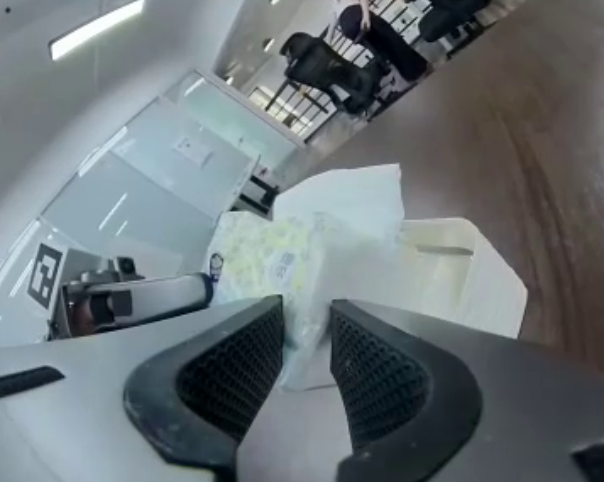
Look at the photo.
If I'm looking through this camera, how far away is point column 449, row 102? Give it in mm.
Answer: The range from the camera to point column 449, row 102 is 363 mm.
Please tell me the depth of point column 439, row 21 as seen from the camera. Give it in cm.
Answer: Seen from the camera, point column 439, row 21 lies at a depth of 111.9 cm.
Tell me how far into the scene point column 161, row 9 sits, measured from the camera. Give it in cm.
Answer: Point column 161, row 9 is at a depth of 228.5 cm.
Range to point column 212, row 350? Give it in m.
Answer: The camera is separated from point column 212, row 350 by 0.082 m.
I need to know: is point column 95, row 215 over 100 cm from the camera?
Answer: yes
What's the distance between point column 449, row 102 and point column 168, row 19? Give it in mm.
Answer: Taking depth into account, point column 449, row 102 and point column 168, row 19 are 4220 mm apart.
